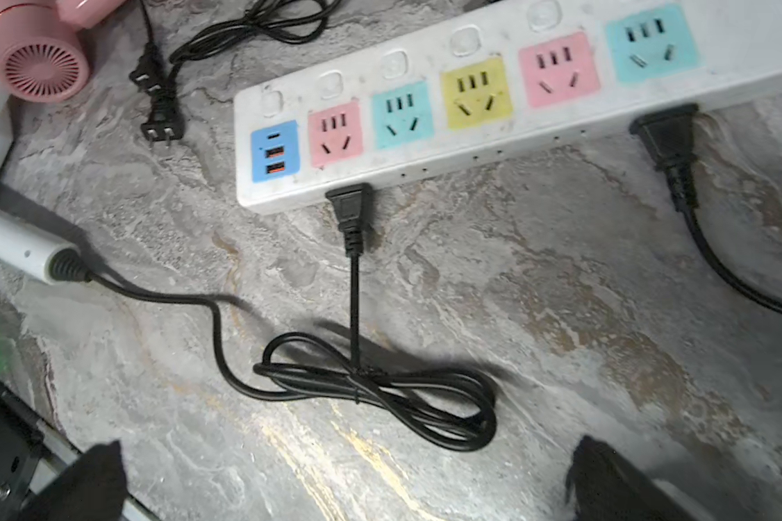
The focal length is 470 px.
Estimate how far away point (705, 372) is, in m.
0.217
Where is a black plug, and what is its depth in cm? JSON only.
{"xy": [662, 129], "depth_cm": 23.0}
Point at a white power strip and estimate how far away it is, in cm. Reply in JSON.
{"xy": [680, 25], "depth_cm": 22.9}
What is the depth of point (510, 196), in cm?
26.7
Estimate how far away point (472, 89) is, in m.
0.260
